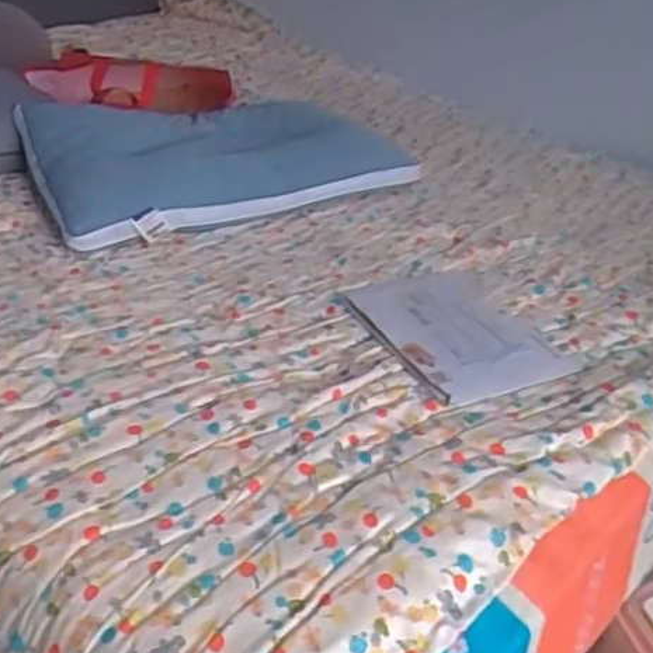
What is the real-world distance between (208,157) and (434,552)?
3.135 feet

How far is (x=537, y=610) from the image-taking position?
85.6 centimetres

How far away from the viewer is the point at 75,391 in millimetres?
1069

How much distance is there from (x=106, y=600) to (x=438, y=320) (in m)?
0.65

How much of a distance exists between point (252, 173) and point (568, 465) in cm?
83.6

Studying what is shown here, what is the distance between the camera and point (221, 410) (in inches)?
40.75

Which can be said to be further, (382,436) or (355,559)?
(382,436)

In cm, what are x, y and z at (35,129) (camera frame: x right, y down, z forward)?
(-56.0, -37.9, 155.4)

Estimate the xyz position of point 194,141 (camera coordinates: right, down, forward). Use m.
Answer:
(-0.264, -0.370, 1.617)

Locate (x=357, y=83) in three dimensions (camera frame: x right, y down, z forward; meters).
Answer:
(0.081, -0.639, 2.133)

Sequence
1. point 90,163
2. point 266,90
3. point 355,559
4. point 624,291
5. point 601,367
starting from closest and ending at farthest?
point 355,559 < point 601,367 < point 624,291 < point 90,163 < point 266,90

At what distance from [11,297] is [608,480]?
0.89 m

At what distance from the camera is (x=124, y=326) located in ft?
3.94

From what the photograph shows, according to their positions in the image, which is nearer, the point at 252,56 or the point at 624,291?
the point at 624,291

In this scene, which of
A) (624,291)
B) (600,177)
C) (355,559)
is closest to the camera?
(355,559)

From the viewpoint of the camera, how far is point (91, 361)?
1128mm

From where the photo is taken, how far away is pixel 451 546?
0.86 m

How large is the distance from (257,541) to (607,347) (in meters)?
0.63

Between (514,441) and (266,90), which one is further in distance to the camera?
(266,90)

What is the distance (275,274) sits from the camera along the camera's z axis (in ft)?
4.45

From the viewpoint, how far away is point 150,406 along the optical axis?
1040mm

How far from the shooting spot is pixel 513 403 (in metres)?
1.08

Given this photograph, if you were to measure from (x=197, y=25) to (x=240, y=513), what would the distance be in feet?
6.59
